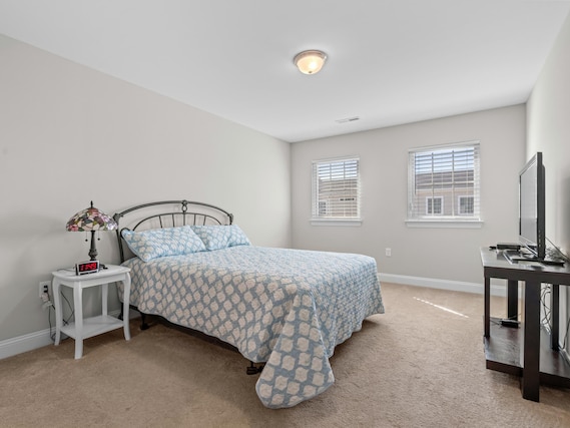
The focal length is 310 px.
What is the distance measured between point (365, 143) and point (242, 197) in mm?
2105

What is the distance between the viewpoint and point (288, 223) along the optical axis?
220 inches

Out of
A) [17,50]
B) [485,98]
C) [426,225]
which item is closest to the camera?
[17,50]

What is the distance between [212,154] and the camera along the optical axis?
404cm

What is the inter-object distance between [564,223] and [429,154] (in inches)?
92.6

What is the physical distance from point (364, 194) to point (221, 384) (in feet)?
12.0

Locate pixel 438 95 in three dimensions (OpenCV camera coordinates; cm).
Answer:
(171, -132, 349)

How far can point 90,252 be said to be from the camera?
2518 millimetres

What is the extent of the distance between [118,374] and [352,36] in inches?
116

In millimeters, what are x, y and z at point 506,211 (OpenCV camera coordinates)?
(2741, -24, 3914)

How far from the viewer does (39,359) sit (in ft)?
7.24

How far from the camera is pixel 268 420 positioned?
1617 millimetres

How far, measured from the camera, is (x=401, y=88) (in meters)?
3.28

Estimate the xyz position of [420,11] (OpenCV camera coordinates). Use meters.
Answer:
(0.89, -1.33, 2.05)

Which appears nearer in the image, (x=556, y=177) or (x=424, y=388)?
(x=424, y=388)

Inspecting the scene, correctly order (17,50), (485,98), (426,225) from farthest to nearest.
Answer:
1. (426,225)
2. (485,98)
3. (17,50)

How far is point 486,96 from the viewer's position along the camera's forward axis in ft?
11.6

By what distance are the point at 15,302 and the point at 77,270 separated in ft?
1.76

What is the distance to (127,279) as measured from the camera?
8.33ft

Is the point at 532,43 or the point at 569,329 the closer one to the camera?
the point at 569,329

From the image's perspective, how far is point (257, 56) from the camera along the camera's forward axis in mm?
2555

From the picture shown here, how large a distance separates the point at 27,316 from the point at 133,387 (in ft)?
3.99

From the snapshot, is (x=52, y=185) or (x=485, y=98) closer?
(x=52, y=185)
